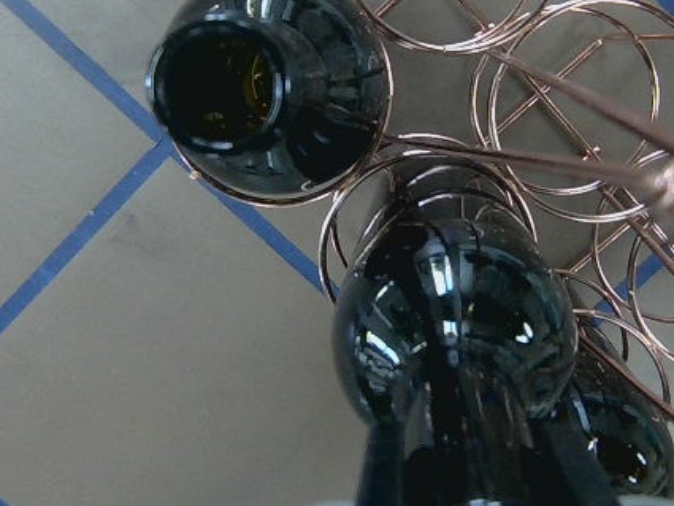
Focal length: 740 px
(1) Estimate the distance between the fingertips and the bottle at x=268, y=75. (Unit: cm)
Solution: Approximately 11.0cm.
